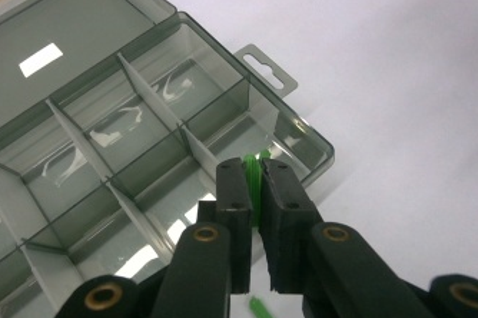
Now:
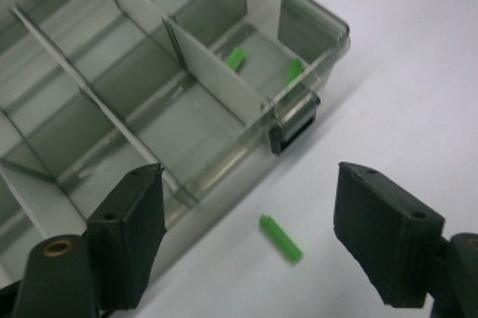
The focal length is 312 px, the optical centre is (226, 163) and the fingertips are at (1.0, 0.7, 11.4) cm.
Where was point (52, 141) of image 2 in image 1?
[70, 220]
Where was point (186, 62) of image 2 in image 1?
[192, 151]
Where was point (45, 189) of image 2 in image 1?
[57, 261]
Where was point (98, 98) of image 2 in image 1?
[115, 187]
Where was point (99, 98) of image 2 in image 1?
[116, 186]
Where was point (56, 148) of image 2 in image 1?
[73, 224]
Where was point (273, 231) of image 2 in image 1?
[260, 313]
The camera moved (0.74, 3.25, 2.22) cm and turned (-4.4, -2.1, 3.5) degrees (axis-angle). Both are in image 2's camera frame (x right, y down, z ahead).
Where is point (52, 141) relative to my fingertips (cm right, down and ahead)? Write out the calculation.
Match in image 1: (70, 220)
Lens distortion: small
With the camera's turn undone = (70, 220) rotated by (4.4, 2.1, -3.5) degrees = (89, 204)
Shift in y = 204 - 141 = 63 px
Pixels from centre = 204 - 163 = 41 px
Depth = (focal length * move down - pixels from centre * move ahead) / shift = (312 * 3.25 - 41 * 2.22) / 63 = (1014 - 91.02) / 63 = 922.98 / 63 = 14.7 cm
Right of the camera = (x - centre x) * depth / focal length = (52 - 226) * 14.7 / 312 = -8.2 cm
Down from the camera = (y - centre y) * depth / focal length = (141 - 163) * 14.7 / 312 = -1.0 cm
Offset = (right, down, depth) - fingertips = (-8.2, -1.0, 14.7) - (1.0, 0.7, 11.4) = (-9.2, -1.7, 3.3) cm
Between the fingers? no
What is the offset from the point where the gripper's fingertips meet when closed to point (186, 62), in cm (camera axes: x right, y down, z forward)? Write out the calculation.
Match in image 1: (192, 151)
Lens distortion: small
With the camera's turn undone = (192, 151) rotated by (4.4, 2.1, -3.5) degrees = (202, 129)
Shift in y = 129 - 62 = 67 px
Pixels from centre = 129 - 163 = -34 px
Depth = (focal length * move down - pixels from centre * move ahead) / shift = (312 * 3.25 - (-34) * 2.22) / 67 = (1014 - (-75.48)) / 67 = 1089.48 / 67 = 16.3 cm
Right of the camera = (x - centre x) * depth / focal length = (186 - 226) * 16.3 / 312 = -2.1 cm
Down from the camera = (y - centre y) * depth / focal length = (62 - 163) * 16.3 / 312 = -5.3 cm
Offset = (right, down, depth) - fingertips = (-2.1, -5.3, 16.3) - (1.0, 0.7, 11.4) = (-3.1, -6.0, 4.9) cm
Between the fingers? no
